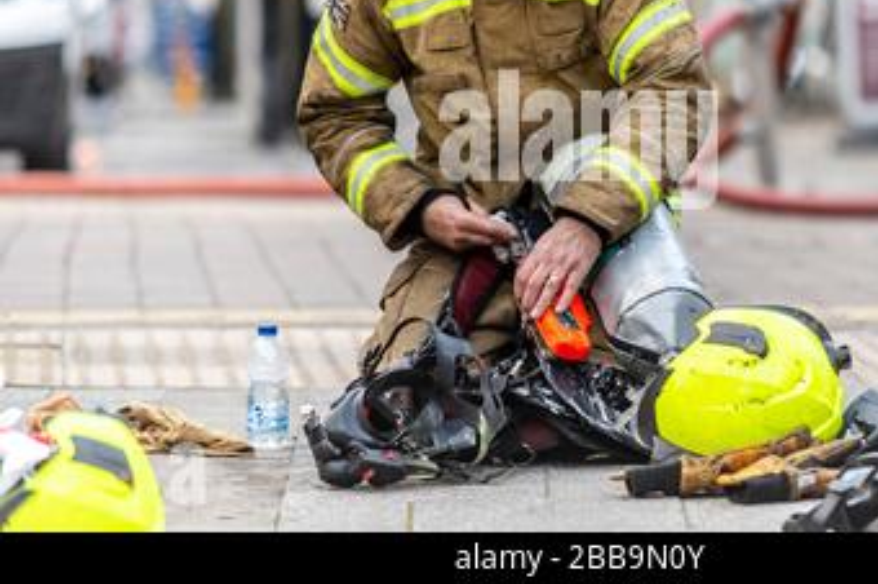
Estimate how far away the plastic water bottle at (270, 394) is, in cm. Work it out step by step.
Edge pixels: (268, 323), (267, 451)
Real size ~ 28.2 cm
Size in the image = sqrt((268 - 267)**2 + (451 - 323)**2) = 128 px
Focal length ~ 6110 px
Depth = focal length * real size / size in the image = 6110 * 28.2 / 128 = 1346.1 cm
